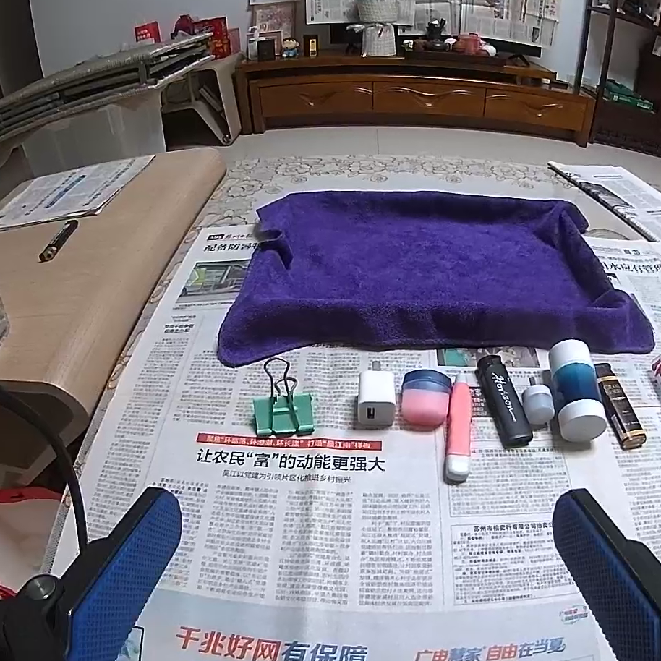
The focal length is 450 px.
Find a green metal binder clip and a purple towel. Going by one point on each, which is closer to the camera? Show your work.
Green metal binder clip: at (285, 412), depth ≈ 30.8 cm
Purple towel: at (353, 268), depth ≈ 43.6 cm
Compare the depths: 30.8 < 43.6
Closer to the camera: green metal binder clip
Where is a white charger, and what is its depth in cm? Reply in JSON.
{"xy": [377, 386], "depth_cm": 30.8}
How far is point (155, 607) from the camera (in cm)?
22.1
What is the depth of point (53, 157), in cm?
124.2
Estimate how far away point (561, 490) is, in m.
0.28
